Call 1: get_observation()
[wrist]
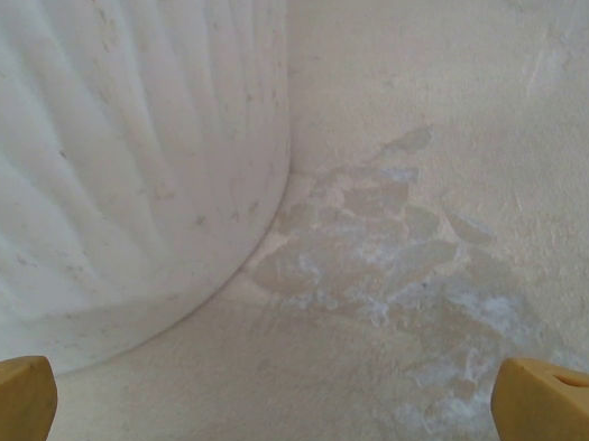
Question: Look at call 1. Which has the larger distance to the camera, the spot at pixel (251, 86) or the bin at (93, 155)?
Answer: the spot at pixel (251, 86)

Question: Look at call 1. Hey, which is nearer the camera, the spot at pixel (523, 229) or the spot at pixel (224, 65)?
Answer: the spot at pixel (224, 65)

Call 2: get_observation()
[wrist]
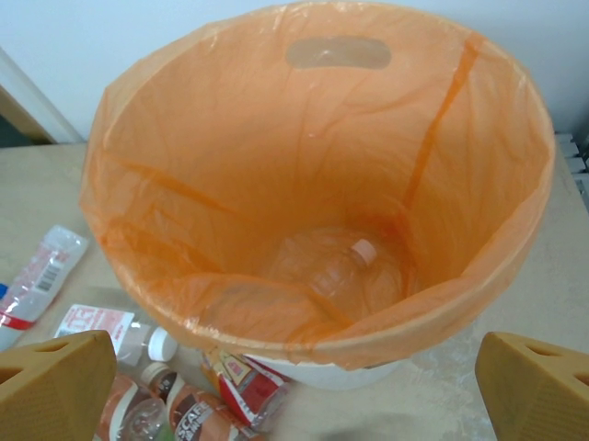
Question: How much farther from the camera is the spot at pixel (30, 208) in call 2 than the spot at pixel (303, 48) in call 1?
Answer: 359 mm

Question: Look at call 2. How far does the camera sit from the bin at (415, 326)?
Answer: 144 mm

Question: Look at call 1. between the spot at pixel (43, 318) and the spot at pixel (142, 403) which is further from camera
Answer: the spot at pixel (142, 403)

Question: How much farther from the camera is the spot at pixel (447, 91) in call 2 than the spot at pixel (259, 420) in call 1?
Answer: 125 mm

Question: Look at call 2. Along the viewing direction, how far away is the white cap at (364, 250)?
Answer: 444 mm

